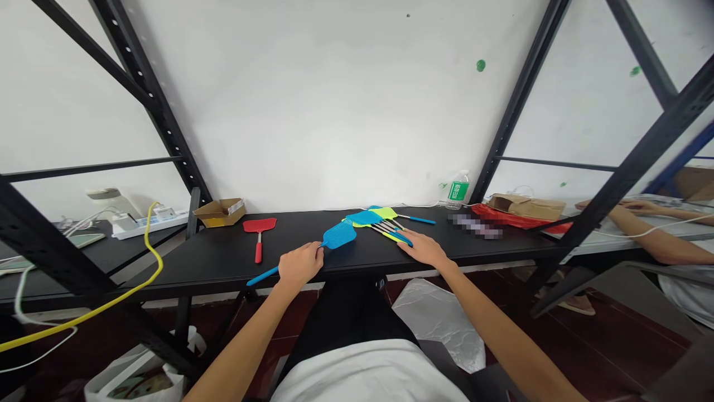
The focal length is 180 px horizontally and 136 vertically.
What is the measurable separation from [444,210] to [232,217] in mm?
868

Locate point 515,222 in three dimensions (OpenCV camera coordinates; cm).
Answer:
(55.5, 9.7, 63.7)

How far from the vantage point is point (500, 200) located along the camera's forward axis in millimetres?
764

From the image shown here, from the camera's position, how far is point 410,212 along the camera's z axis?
0.85 m

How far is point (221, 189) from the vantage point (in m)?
0.69

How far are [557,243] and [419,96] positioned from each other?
785mm

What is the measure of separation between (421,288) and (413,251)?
2.912 feet

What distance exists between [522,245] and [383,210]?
0.49 m

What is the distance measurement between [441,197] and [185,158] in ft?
3.23

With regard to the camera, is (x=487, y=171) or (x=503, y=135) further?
(x=487, y=171)

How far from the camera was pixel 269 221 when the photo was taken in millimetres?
636

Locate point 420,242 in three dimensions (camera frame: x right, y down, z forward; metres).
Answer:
(0.159, 0.144, 0.475)

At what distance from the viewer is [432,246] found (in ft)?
1.51

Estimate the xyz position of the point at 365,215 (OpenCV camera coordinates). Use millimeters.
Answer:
(18, 73, 684)

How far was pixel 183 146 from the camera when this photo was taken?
0.57m

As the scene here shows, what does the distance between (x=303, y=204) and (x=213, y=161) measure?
0.36 metres

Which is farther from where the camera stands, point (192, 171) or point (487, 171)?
point (487, 171)

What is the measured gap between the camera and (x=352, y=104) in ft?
2.08

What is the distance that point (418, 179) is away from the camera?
2.604 feet

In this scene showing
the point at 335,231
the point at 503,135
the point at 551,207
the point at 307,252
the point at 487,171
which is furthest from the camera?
the point at 487,171

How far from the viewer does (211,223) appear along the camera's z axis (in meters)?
0.61

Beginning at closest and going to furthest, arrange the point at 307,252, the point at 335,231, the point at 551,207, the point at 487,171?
the point at 307,252 → the point at 335,231 → the point at 551,207 → the point at 487,171

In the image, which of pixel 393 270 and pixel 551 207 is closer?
pixel 393 270
